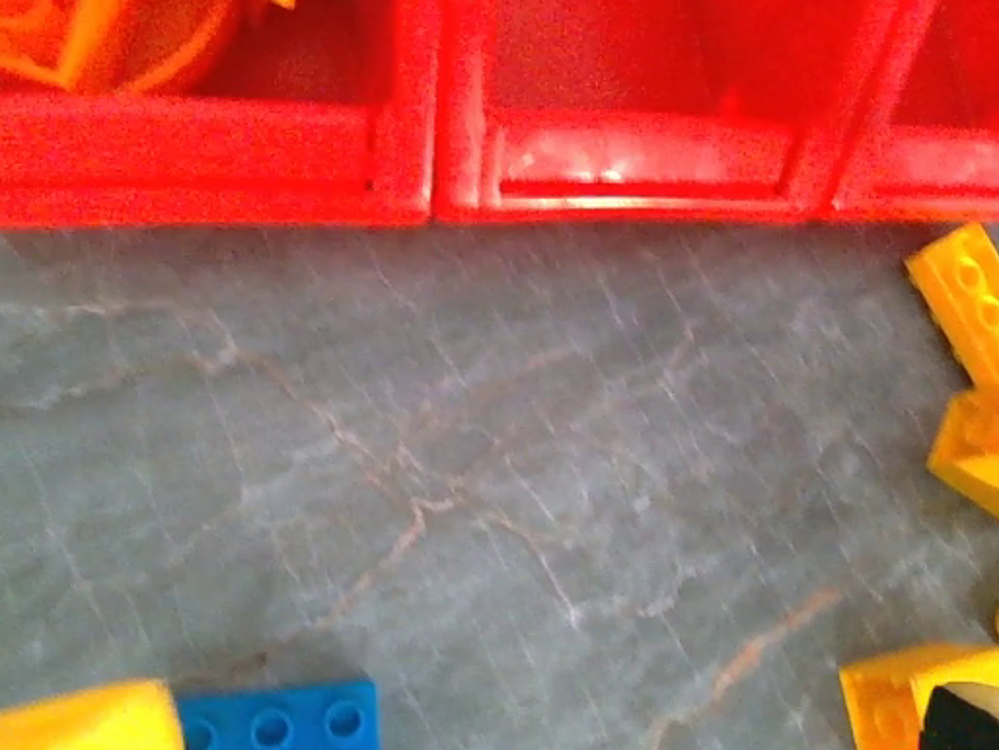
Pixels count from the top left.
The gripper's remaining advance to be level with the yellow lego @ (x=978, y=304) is 7.9 inches.
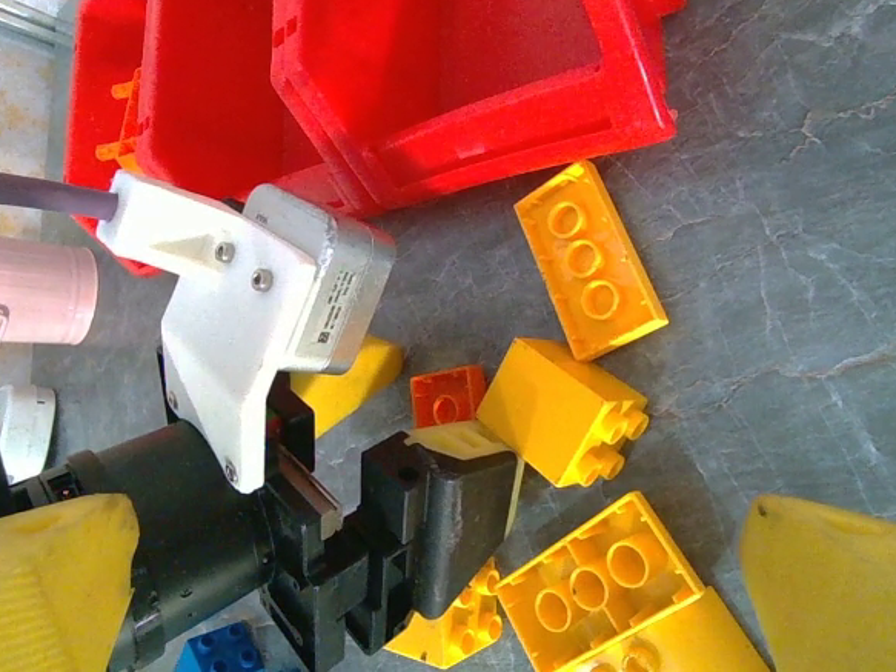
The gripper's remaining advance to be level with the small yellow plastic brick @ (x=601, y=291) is 4.5 inches.
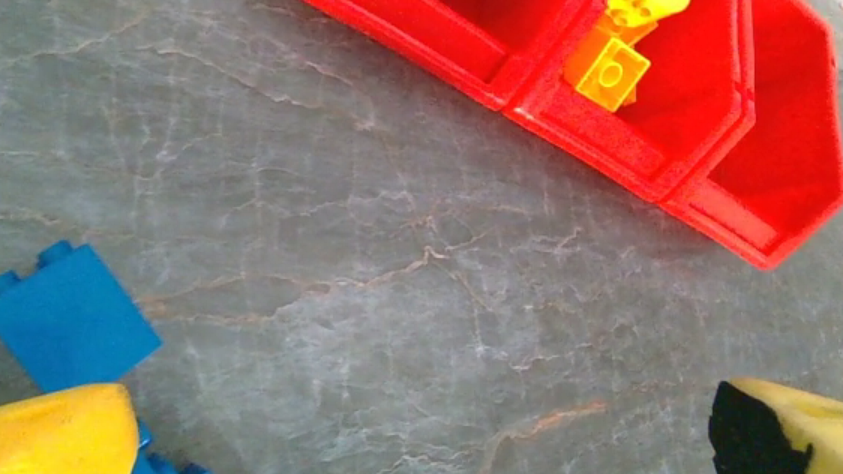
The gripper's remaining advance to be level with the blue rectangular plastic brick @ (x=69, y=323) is 2.5 inches.
